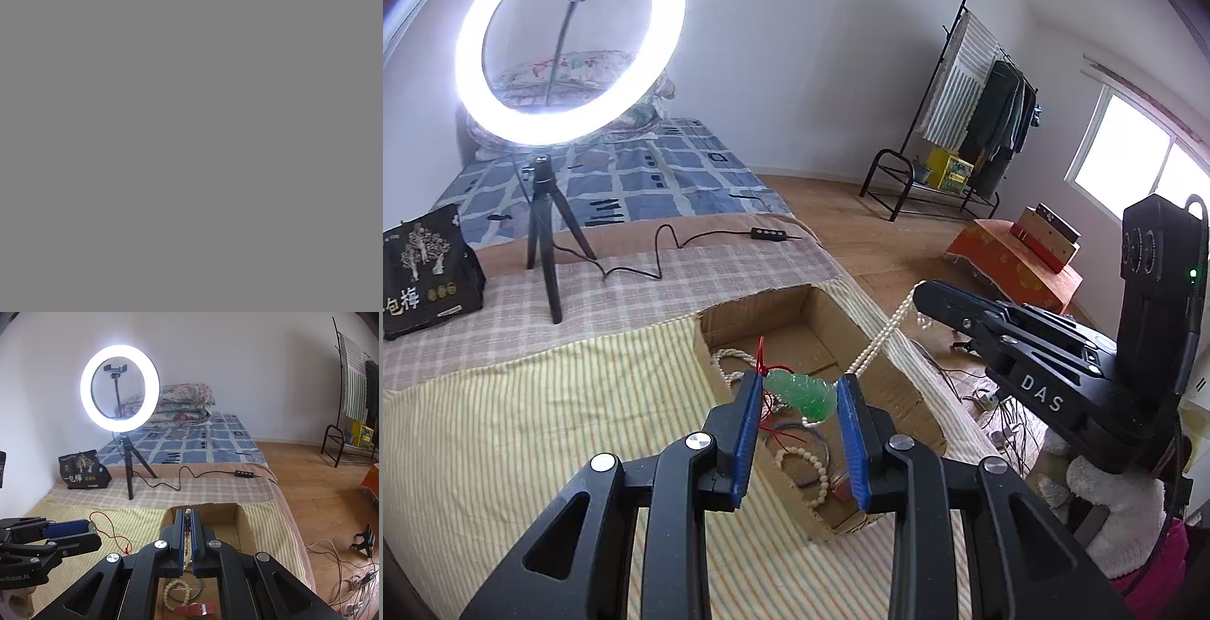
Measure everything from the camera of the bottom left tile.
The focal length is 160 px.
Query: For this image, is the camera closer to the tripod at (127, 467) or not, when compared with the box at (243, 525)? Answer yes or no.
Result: No.
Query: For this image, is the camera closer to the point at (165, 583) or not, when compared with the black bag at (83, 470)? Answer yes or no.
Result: Yes.
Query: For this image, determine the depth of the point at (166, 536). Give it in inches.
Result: 3.4 in.
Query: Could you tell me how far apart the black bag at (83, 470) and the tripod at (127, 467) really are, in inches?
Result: 8.5 in.
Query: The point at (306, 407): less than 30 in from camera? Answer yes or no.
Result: No.
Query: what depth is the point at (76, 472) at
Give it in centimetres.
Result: 50.3 cm.
